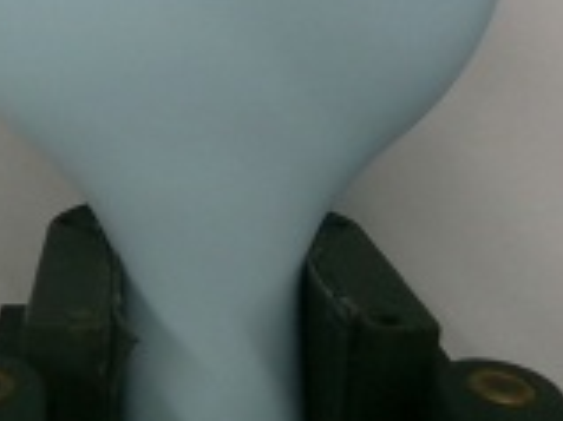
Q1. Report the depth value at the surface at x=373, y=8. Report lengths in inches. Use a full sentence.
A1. In this image, the depth of the surface at x=373, y=8 is roughly 2.9 in.

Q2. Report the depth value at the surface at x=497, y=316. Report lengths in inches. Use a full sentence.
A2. In this image, the depth of the surface at x=497, y=316 is roughly 5.2 in.

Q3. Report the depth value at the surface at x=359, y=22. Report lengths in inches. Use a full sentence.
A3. In this image, the depth of the surface at x=359, y=22 is roughly 2.9 in.

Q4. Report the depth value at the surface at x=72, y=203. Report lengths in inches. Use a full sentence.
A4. In this image, the depth of the surface at x=72, y=203 is roughly 4.8 in.

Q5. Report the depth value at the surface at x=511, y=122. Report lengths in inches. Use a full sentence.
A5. In this image, the depth of the surface at x=511, y=122 is roughly 5.5 in.

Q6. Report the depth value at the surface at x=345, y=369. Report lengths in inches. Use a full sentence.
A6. In this image, the depth of the surface at x=345, y=369 is roughly 3.0 in.

